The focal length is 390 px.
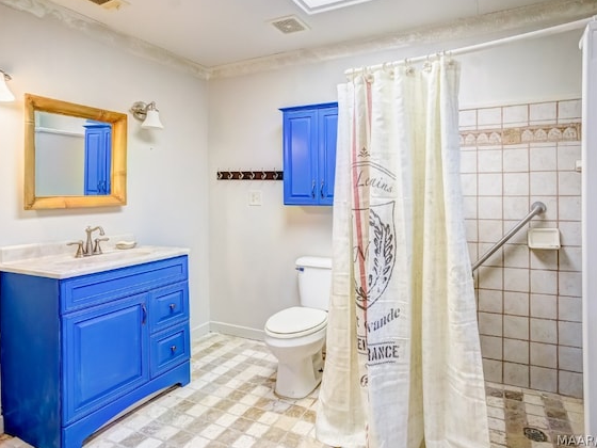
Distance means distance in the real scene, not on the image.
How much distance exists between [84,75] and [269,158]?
137 cm

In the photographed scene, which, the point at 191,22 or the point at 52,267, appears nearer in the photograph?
the point at 52,267

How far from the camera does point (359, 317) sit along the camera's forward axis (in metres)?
1.70

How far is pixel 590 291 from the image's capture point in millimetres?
1283

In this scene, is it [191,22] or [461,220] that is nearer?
[461,220]

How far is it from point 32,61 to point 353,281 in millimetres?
2068

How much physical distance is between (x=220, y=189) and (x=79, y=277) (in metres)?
1.65

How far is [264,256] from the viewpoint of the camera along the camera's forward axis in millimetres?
3175

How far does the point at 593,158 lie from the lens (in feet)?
4.18

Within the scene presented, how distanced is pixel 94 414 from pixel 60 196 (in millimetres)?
1193

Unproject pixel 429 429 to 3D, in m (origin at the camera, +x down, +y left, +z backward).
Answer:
(0.86, -0.54, -1.65)

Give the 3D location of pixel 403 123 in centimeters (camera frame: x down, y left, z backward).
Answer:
(-43, -45, -168)

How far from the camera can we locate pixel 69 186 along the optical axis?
2.27 m

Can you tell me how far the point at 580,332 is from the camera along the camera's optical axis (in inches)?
90.0

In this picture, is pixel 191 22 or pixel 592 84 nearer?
pixel 592 84

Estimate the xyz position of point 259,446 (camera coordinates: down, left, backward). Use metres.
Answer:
(1.07, 0.19, -1.88)

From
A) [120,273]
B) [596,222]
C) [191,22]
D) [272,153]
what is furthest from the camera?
[272,153]

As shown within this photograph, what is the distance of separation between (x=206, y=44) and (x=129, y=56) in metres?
0.53

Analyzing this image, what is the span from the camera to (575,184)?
227cm

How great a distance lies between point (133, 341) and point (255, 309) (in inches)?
48.8

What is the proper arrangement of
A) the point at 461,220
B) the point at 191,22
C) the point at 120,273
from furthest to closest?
the point at 191,22, the point at 120,273, the point at 461,220

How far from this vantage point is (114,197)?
2.53m

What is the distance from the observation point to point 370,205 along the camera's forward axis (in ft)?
5.53
